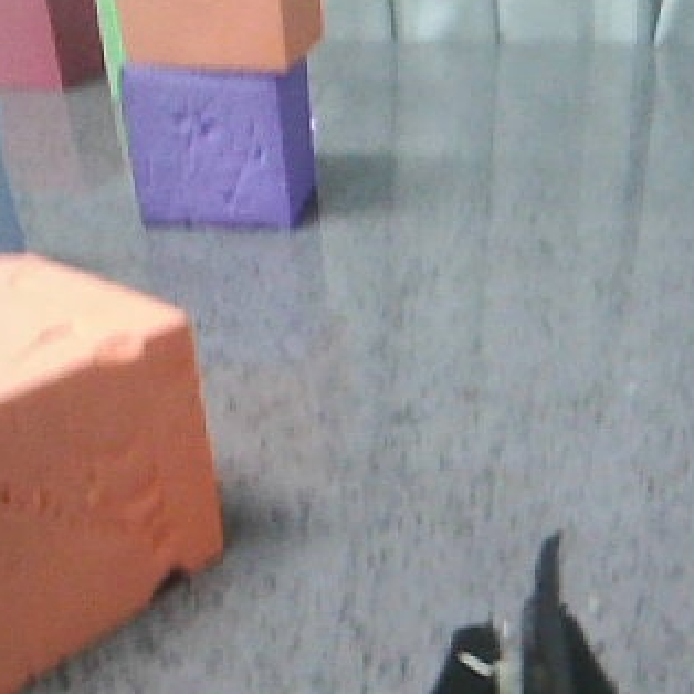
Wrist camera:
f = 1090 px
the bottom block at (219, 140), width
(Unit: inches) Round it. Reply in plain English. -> roughly 3 in
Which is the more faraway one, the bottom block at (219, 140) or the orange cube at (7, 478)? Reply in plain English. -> The bottom block.
